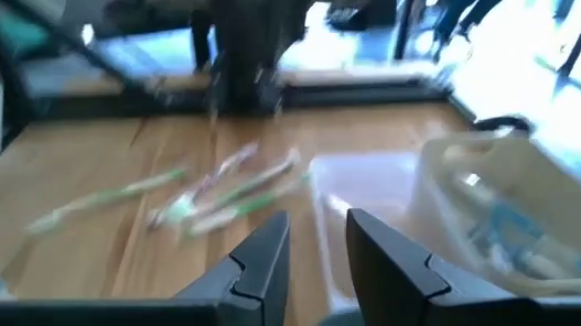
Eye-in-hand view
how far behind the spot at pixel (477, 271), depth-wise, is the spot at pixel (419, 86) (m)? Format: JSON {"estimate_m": 0.374}
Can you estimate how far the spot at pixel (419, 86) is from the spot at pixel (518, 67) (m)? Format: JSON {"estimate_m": 2.795}
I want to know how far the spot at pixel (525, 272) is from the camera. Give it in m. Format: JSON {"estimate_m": 0.345}
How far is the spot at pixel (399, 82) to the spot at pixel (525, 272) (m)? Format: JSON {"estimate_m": 0.422}
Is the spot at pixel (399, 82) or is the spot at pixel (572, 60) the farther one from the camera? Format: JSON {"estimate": "spot at pixel (572, 60)"}
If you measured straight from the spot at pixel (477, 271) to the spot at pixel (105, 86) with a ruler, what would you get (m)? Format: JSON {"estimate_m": 0.653}
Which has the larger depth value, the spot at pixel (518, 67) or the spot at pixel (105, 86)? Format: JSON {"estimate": "spot at pixel (518, 67)"}
